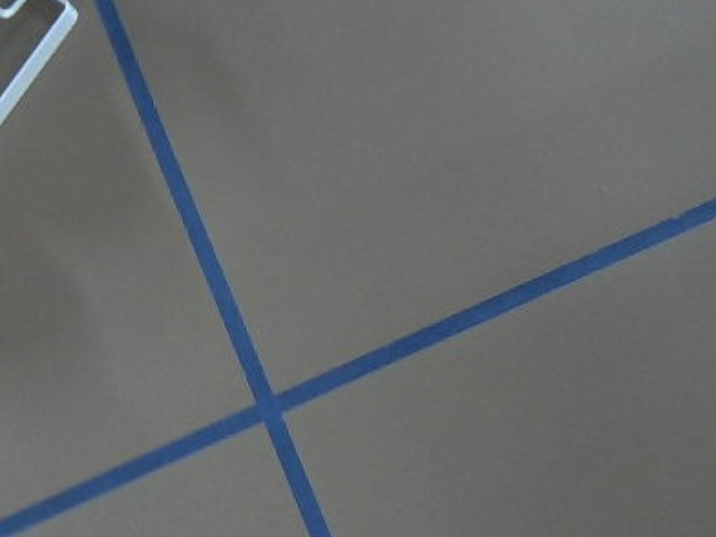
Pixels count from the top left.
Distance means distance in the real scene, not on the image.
Between the spot at (178,329) and the spot at (386,399), the distance is 0.115 meters.
The distance from the camera to the spot at (276,528) is 0.434 meters.
The distance from the spot at (578,344) to the spot at (276,528) is 0.180 meters.
From the look of it, the spot at (578,344) is 0.437 meters from the camera.
